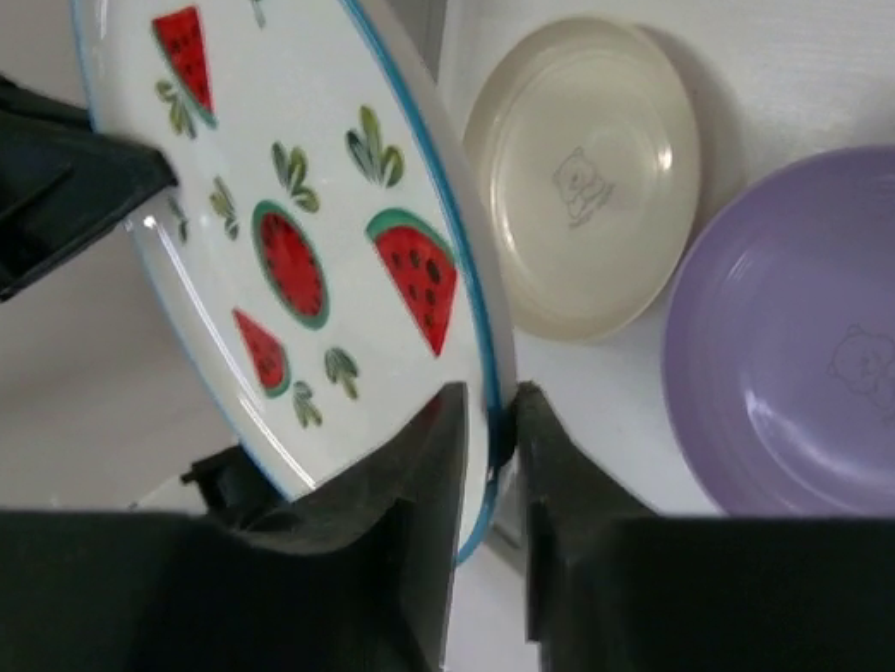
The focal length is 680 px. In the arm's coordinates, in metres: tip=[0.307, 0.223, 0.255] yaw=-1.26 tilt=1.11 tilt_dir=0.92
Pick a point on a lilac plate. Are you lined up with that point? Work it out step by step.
Lilac plate: pixel (856, 333)
Going straight down, the gripper lands at: (891, 340)
Offset right in the picture ≈ -0.015 m
Offset up in the picture ≈ 0.002 m
Picture right, in the arm's axes = (cos(yaw), sin(yaw)) = (cos(-1.26), sin(-1.26)) = (0.306, -0.952)
Picture up, in the arm's axes = (-sin(yaw), cos(yaw)) = (0.952, 0.306)
Move = offset right · picture right + offset up · picture up = -0.015 · (0.306, -0.952) + 0.002 · (0.952, 0.306) = (-0.003, 0.015) m
New position = tip + move = (0.307, 0.223) + (-0.003, 0.015) = (0.304, 0.238) m
Distance to move = √((-0.003)² + 0.015²) = 0.015 m
Lined up (within 0.02 m)? 0.015 < 0.02, so yes
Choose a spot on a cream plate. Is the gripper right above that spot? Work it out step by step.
Cream plate: pixel (582, 134)
Going straight down, the gripper lands at: (891, 340)
Offset right in the picture ≈ -0.183 m
Offset up in the picture ≈ 0.118 m
Picture right, in the arm's axes = (cos(yaw), sin(yaw)) = (cos(-1.26), sin(-1.26)) = (0.306, -0.952)
Picture up, in the arm's axes = (-sin(yaw), cos(yaw)) = (0.952, 0.306)
Move = offset right · picture right + offset up · picture up = -0.183 · (0.306, -0.952) + 0.118 · (0.952, 0.306) = (0.056, 0.210) m
New position = tip + move = (0.307, 0.223) + (0.056, 0.210) = (0.363, 0.433) m
Distance to move = √(0.056² + 0.210²) = 0.217 m
Lined up (within 0.02 m)? 0.217 ≥ 0.02, so no
